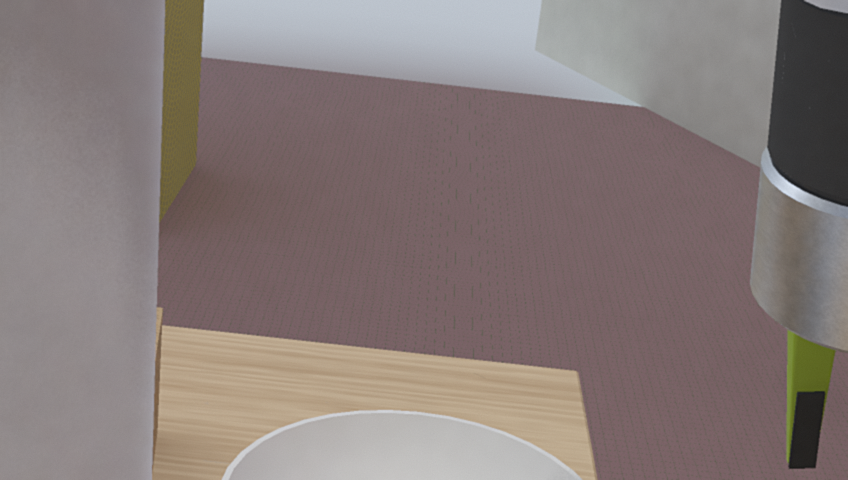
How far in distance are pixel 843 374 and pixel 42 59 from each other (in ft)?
9.930

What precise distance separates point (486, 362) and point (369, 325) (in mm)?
2148

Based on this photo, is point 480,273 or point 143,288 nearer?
point 143,288

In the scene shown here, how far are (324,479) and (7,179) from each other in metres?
0.480

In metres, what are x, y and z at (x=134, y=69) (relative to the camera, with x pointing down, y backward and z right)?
(-0.028, -0.222, -0.048)

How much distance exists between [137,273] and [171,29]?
3181 millimetres

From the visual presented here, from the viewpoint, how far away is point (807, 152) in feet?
1.251

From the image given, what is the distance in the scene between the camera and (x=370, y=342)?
9.596ft

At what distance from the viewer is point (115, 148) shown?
0.722 ft

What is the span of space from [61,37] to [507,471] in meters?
0.501

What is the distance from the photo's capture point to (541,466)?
664mm

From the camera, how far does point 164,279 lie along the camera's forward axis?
3.123 m

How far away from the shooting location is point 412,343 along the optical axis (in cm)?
294.3

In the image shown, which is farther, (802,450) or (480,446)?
(480,446)

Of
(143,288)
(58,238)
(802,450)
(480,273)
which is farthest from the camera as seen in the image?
(480,273)

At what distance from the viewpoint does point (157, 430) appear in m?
0.739

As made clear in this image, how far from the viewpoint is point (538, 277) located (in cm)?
338.9

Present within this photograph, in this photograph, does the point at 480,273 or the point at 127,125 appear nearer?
the point at 127,125

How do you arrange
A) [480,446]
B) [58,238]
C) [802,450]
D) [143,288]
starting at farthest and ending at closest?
[480,446] > [802,450] > [143,288] > [58,238]

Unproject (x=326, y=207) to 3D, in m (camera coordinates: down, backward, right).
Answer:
(-0.090, -3.706, -0.270)

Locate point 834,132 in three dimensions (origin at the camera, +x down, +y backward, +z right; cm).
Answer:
(-3.0, -37.1, 11.4)

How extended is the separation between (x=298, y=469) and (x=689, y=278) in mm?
2936

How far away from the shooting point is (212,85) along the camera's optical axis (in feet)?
15.658
